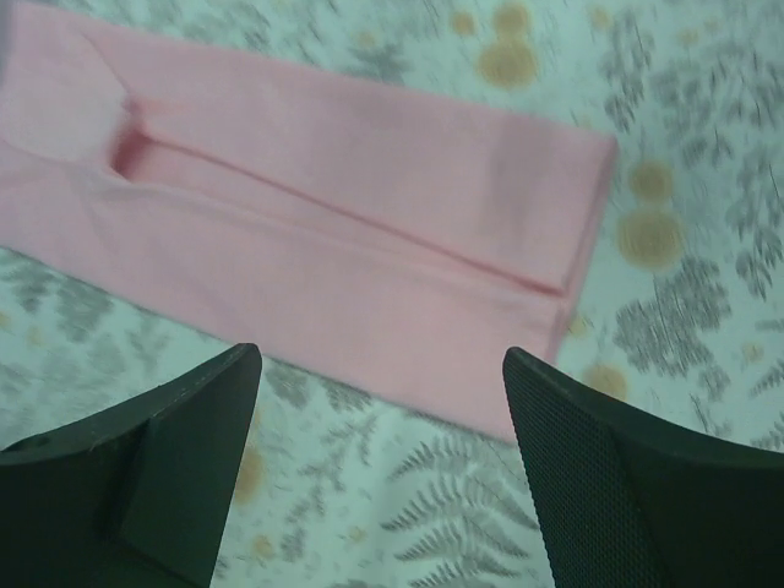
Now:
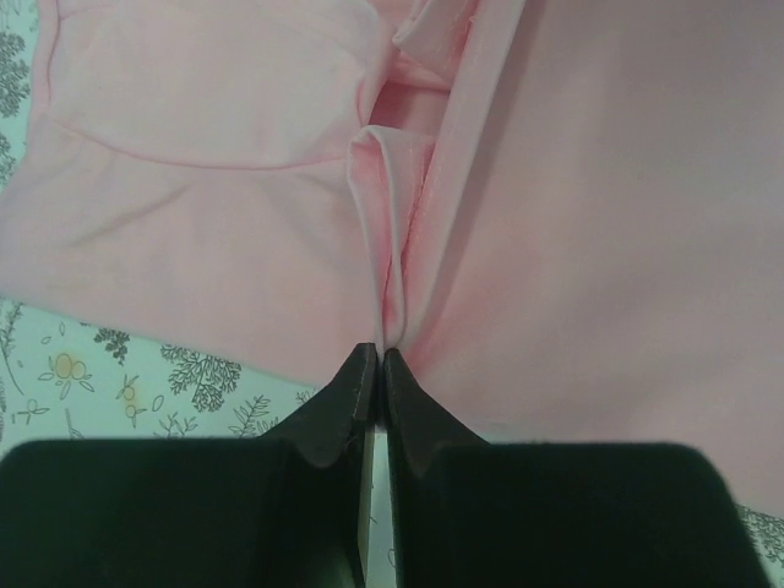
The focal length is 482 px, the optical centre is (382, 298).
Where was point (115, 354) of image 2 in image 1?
[29, 312]
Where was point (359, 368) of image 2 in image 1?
on the gripper
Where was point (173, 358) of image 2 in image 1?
[63, 313]
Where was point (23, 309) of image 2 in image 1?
out of view
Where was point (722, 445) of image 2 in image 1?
[322, 347]
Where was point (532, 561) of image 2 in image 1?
on the gripper
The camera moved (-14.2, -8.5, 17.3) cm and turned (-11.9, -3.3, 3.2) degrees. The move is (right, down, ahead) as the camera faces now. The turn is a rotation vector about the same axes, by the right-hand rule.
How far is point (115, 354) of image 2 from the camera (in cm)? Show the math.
Same point in image 1: (29, 312)
Lens distortion: small
With the camera's turn undone = (29, 312) rotated by (11.9, 3.3, -3.2) degrees = (65, 231)
Parallax in y = 231 - 354 = -123 px
Pixels from centre = 231 - 298 = -67 px
Depth = (focal length · move down - pixels from centre · move ahead) / parallax = (482 · (-8.5) - (-67) · 17.3) / (-123) = (-4097 - (-1159.1)) / (-123) = -2937.9 / (-123) = 23.9 cm
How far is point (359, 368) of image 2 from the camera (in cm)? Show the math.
Same point in image 1: it moves with the camera, so can't triangulate
Depth by eye ≈ 12.0 cm
